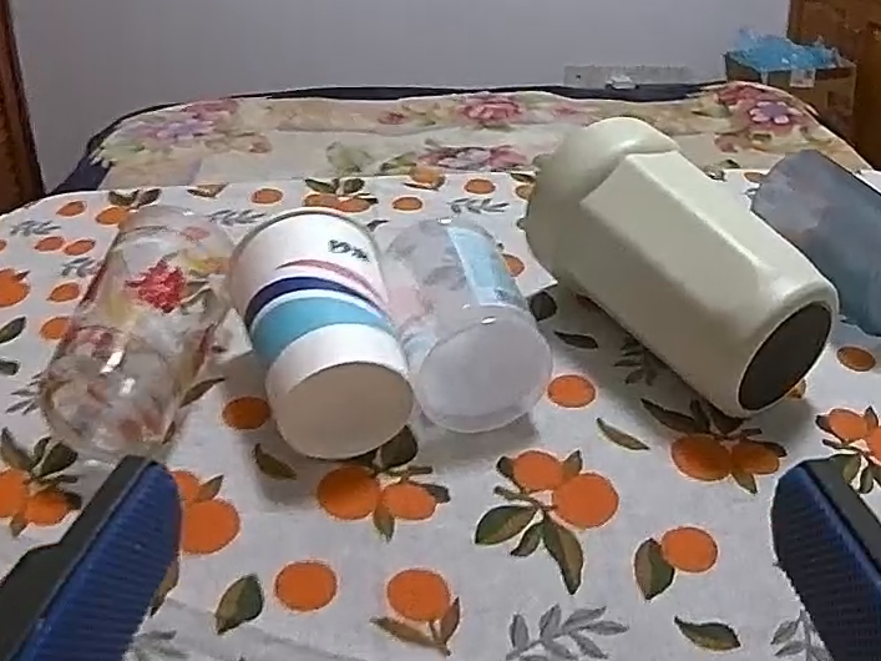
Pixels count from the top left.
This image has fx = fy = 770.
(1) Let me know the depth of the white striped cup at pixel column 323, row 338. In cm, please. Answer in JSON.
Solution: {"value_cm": 26.7}
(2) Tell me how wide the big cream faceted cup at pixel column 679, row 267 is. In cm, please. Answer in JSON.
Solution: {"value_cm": 7.9}
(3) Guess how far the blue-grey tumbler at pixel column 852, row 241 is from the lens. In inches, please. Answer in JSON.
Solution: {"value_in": 14.0}
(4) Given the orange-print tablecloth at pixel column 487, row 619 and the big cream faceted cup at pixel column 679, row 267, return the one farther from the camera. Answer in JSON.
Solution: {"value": "big cream faceted cup"}
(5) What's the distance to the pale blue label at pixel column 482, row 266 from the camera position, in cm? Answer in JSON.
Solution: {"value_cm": 30.9}
